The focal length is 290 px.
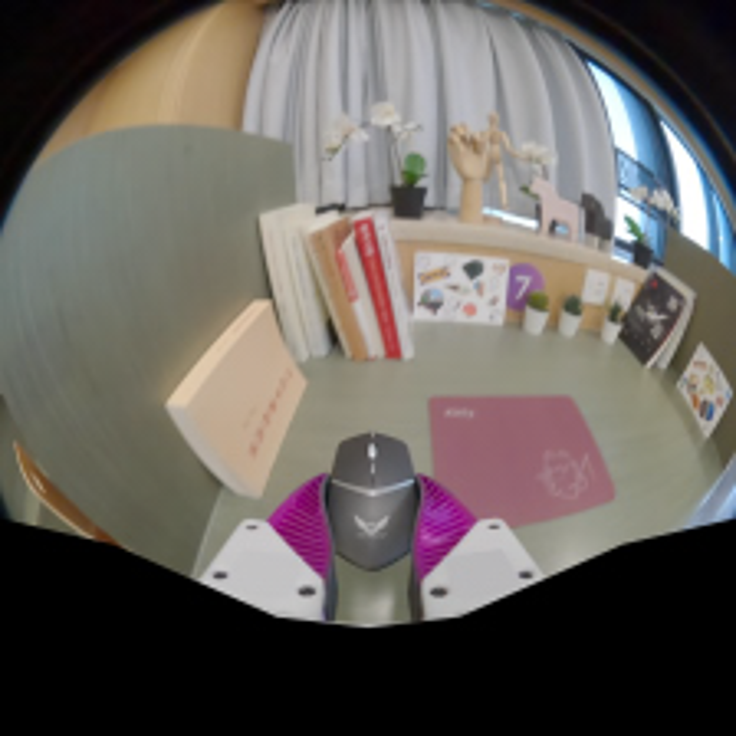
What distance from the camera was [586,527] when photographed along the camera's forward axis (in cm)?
22.2

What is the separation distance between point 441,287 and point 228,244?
0.44 meters

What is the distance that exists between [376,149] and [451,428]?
92.2 cm

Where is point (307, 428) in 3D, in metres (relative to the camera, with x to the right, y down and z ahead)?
(-0.085, 0.086, 0.388)

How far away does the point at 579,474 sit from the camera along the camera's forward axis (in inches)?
11.18

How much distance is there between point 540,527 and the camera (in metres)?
0.24

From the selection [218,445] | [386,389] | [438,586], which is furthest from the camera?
[386,389]

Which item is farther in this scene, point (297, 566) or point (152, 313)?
point (152, 313)

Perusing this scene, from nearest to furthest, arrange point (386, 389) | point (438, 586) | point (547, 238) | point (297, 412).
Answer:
point (438, 586) → point (297, 412) → point (386, 389) → point (547, 238)

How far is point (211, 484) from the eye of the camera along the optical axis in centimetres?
28.0

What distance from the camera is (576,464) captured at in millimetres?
298

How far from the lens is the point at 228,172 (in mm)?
263

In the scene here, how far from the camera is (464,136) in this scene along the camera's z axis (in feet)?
1.44

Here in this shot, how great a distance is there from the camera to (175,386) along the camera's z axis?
0.23 m

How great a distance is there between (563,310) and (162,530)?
0.81 meters

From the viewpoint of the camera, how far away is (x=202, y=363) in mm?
266

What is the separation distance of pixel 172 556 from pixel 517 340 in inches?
26.92

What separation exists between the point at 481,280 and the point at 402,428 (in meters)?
0.39

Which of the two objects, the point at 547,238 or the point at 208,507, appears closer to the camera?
the point at 208,507

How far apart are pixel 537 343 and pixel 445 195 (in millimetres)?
554

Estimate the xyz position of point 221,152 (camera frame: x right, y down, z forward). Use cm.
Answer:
(-17.7, -25.8, 23.5)

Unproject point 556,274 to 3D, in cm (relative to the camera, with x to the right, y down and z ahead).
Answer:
(44.3, -21.8, 54.3)

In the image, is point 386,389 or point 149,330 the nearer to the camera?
point 149,330
